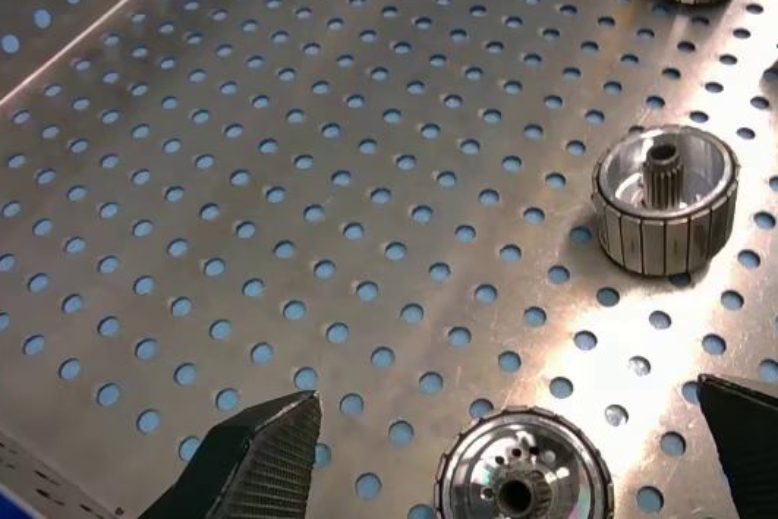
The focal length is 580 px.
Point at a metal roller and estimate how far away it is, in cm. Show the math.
Pixel: (664, 195)
Edges: (665, 126), (665, 274)
Apparent span = 274 - 126 = 148 px
Physical span ≈ 4.0 cm
Depth = focal length * physical span / apparent span = 580 * 4.0 / 148 = 15.7 cm
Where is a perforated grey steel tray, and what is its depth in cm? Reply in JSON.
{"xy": [270, 181], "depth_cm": 19.3}
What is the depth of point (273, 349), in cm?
16.5
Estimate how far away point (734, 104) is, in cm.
19.1
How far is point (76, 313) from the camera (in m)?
0.176
